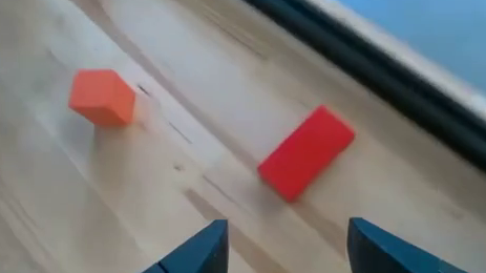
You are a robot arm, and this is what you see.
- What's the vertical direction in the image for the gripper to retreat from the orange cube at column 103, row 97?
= down
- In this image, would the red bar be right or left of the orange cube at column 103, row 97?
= right
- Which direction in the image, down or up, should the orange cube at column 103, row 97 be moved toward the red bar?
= down
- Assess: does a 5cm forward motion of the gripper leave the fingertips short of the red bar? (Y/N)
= Y.
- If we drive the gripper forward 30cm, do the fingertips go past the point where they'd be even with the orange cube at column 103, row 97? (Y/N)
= Y.
